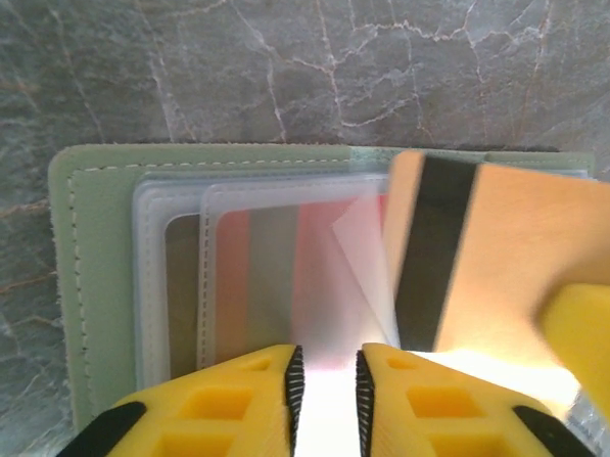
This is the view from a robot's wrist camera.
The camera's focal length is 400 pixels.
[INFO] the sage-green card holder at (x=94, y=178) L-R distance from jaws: Left: 4.1 cm
